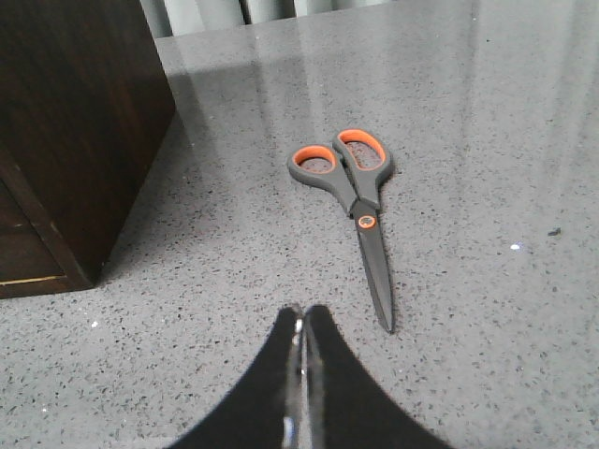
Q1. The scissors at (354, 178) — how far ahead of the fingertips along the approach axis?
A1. Approximately 22.9 centimeters.

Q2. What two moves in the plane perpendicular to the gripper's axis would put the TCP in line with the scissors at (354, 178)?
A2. 4.1 centimeters to the right, 2.3 centimeters down.

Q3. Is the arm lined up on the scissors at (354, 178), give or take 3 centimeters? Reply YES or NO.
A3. NO.

